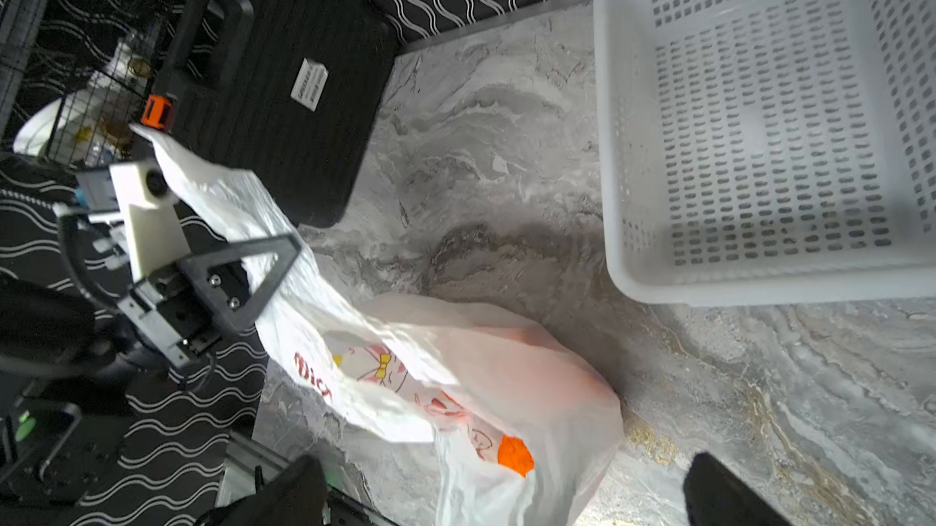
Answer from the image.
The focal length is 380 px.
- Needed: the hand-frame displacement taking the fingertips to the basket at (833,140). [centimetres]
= right: 30.8 / up: 2.6 / forward: 31.1
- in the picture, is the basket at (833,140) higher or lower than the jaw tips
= higher
